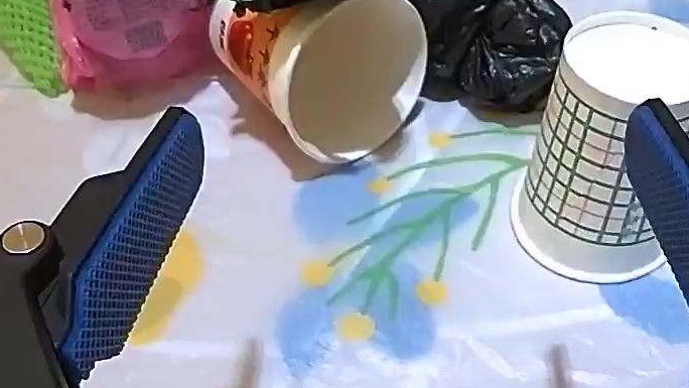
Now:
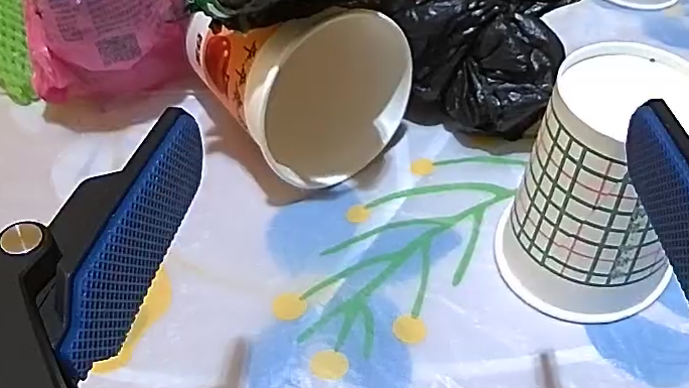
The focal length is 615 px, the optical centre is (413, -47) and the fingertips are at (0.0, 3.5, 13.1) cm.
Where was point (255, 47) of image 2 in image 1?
[277, 29]
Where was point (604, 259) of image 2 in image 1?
[615, 217]
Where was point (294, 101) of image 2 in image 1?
[315, 80]
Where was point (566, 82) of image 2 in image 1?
[572, 49]
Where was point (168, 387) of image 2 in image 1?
[202, 355]
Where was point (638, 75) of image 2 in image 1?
[641, 43]
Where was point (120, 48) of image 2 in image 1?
[147, 36]
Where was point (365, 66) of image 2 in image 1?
[382, 44]
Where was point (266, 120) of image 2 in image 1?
[290, 98]
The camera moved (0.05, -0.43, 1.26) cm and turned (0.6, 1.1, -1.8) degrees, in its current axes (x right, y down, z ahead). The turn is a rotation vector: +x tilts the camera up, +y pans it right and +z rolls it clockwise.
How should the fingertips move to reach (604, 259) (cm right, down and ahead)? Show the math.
In image 1: (615, 217)
Lens distortion: too large to triangulate
Estimated depth ≈ 16.3 cm
Right of the camera ≈ 5.8 cm
Down from the camera ≈ 9.2 cm
Offset = (right, down, depth) - fingertips = (5.8, 9.2, 16.3) - (0.0, 3.5, 13.1) = (5.8, 5.7, 3.2) cm
Between the fingers? no
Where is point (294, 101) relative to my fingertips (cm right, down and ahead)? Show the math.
In image 1: (315, 80)
Lens distortion: too large to triangulate
Estimated depth ≈ 20.5 cm
Right of the camera ≈ -4.1 cm
Down from the camera ≈ 5.1 cm
Offset = (right, down, depth) - fingertips = (-4.1, 5.1, 20.5) - (0.0, 3.5, 13.1) = (-4.1, 1.6, 7.4) cm
Between the fingers? no
